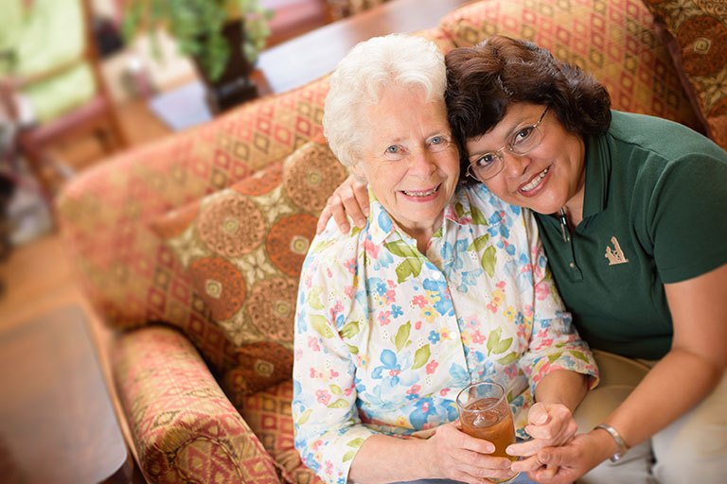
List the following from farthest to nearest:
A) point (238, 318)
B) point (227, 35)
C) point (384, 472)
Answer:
point (227, 35), point (238, 318), point (384, 472)

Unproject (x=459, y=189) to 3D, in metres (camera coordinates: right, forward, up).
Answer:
(0.19, 1.34, 0.11)

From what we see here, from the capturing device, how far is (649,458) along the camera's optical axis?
131 cm

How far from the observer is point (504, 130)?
3.91ft

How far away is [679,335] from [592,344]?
25 centimetres

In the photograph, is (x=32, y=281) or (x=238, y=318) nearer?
(x=238, y=318)

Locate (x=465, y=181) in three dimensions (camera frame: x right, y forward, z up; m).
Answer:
(0.20, 1.32, 0.12)

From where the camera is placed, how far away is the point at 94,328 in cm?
339

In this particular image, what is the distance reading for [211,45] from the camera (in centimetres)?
204

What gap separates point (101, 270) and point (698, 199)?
1335 mm

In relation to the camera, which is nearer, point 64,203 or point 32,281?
point 64,203

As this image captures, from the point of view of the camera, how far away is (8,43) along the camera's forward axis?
4543mm

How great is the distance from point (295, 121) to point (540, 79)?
670mm

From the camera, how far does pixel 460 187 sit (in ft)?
4.40

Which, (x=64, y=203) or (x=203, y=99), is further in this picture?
(x=203, y=99)

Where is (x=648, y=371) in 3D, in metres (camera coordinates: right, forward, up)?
(0.58, 1.36, -0.27)

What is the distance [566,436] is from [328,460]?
0.44m

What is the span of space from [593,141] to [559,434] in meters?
0.53

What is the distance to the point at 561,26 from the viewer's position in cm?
158

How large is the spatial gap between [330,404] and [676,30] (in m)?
1.11

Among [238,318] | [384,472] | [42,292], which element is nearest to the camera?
[384,472]

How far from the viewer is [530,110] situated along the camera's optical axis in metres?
1.19

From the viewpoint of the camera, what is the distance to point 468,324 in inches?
51.2
